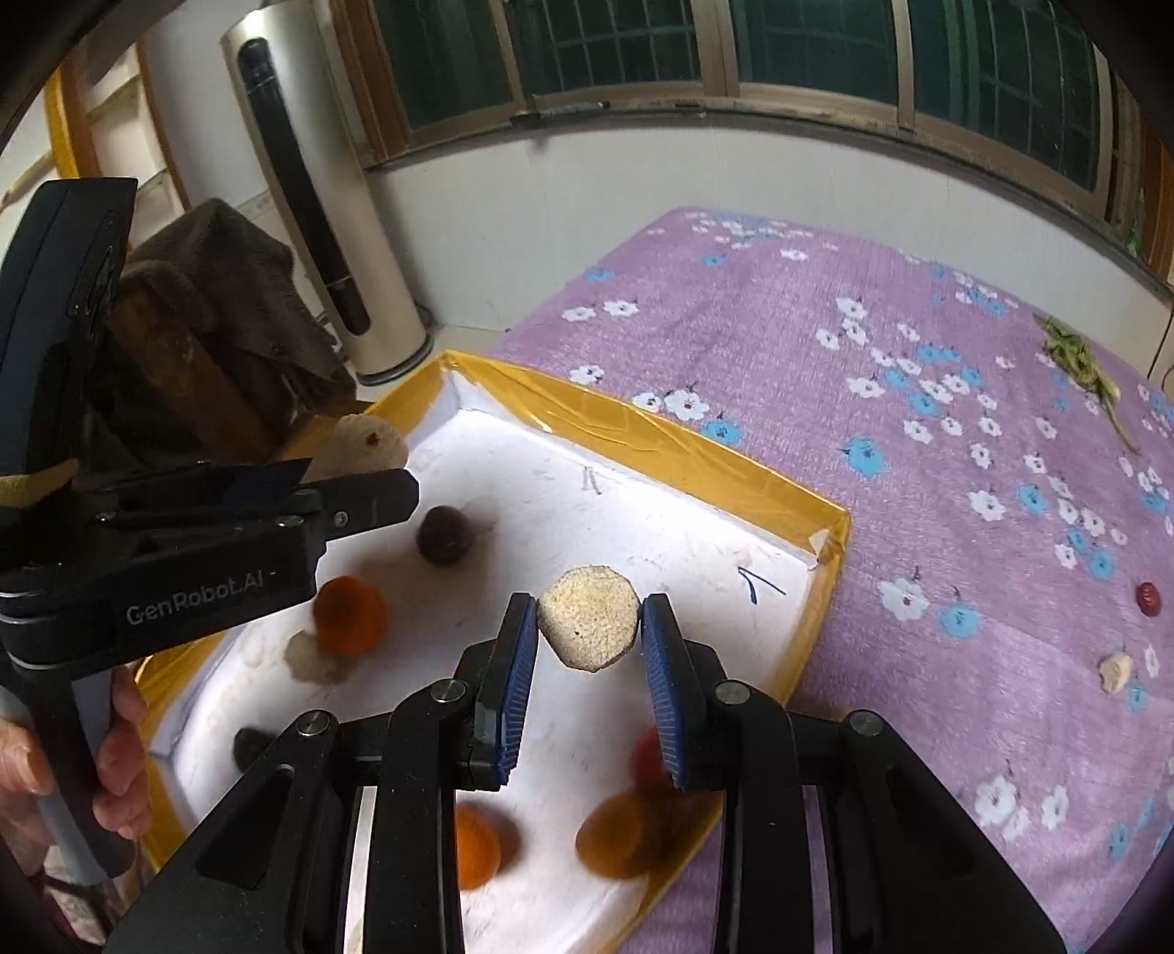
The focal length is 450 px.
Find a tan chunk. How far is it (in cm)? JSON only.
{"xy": [365, 442], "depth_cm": 14.7}
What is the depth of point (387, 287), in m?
1.52
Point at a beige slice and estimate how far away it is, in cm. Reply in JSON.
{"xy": [587, 616], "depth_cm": 11.5}
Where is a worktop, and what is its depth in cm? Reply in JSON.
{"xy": [916, 354], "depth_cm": 25.6}
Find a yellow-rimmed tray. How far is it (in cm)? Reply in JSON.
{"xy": [646, 433], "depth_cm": 19.5}
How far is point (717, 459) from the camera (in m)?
0.18
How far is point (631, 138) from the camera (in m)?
0.91
